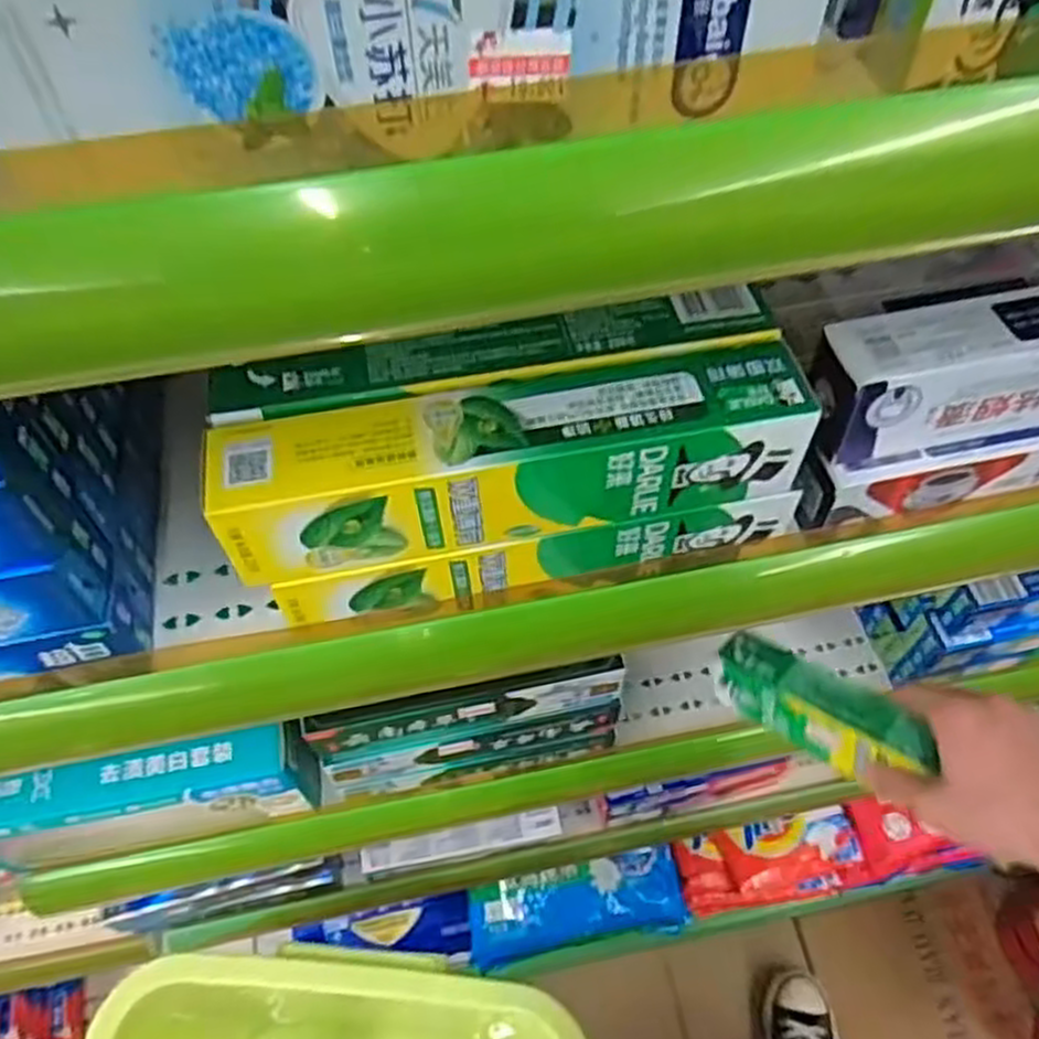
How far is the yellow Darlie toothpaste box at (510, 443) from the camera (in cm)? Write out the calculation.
Endpoints: (202, 516), (821, 407)
True size ≈ 25.9 cm
Size in the image = sqrt((821 - 202)^2 + (516 - 407)^2) = 629 px
Focal length ≈ 850 px
Distance from the camera = focal length * true size / size in the image = 850 * 25.9 / 629 = 35.0 cm
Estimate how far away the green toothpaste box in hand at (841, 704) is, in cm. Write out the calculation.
Endpoints: (719, 661), (940, 772)
True size ≈ 15.9 cm
Size in the image = sqrt((940 - 719)^2 + (772 - 661)^2) = 247 px
Distance from the camera = focal length * true size / size in the image = 850 * 15.9 / 247 = 54.7 cm
